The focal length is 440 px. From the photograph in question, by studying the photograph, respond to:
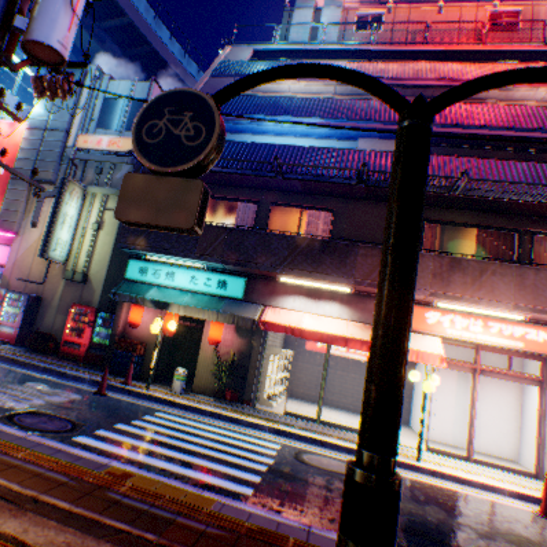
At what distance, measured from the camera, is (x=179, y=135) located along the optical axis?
247 cm

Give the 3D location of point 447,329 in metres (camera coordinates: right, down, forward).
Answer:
(4.87, 1.53, 13.74)

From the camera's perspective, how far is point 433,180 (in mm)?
12691

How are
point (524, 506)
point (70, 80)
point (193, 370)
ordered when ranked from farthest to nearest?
1. point (193, 370)
2. point (524, 506)
3. point (70, 80)

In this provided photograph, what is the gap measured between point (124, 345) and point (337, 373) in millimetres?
9490

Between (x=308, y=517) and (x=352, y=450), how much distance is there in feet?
17.7

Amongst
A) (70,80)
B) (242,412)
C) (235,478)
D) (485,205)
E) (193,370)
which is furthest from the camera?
(193,370)

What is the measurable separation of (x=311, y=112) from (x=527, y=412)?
41.1 ft

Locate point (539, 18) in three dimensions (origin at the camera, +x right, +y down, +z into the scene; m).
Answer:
(12.10, -11.91, 21.54)

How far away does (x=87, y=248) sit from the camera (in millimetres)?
17717

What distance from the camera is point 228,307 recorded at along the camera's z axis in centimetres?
1428

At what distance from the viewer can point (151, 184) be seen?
7.99 feet

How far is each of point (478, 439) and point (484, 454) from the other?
47 centimetres

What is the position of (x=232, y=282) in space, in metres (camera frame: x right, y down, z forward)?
(-1.44, 0.26, 14.73)

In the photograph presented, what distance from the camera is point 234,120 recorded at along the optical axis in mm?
16949

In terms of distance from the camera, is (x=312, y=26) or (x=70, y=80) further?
(x=312, y=26)

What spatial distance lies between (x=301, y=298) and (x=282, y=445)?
4881mm

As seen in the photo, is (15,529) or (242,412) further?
(242,412)

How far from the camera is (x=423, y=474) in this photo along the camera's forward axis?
1143 cm

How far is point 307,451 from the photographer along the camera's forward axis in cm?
1095

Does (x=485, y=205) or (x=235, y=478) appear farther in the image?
(x=485, y=205)

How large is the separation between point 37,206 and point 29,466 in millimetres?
16027

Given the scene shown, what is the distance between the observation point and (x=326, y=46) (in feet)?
71.3
